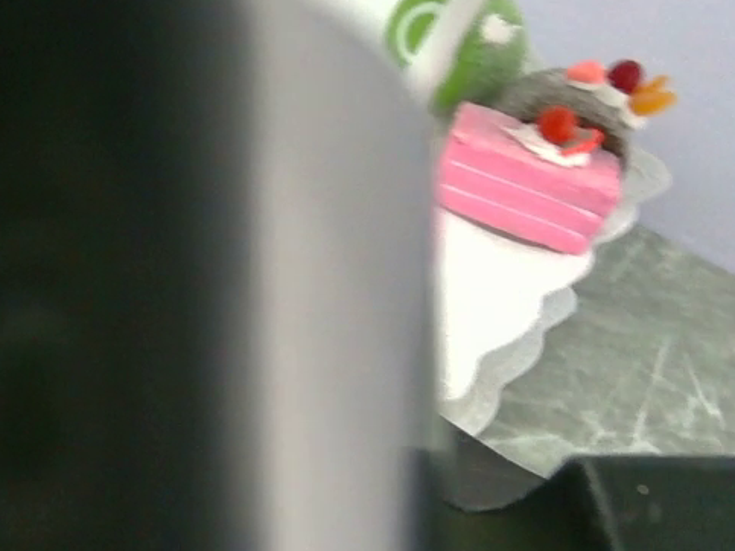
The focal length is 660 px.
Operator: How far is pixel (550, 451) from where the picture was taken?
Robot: about 38.2 centimeters
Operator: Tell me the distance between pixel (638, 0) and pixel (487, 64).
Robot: about 21.6 centimeters
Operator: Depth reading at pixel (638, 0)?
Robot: about 43.8 centimeters
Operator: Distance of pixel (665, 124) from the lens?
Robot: about 48.6 centimeters
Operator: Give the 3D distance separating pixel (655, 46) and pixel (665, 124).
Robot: about 5.9 centimeters
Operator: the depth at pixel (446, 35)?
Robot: about 25.0 centimeters
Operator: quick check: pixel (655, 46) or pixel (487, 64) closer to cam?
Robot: pixel (487, 64)
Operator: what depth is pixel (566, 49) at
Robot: about 47.1 centimeters
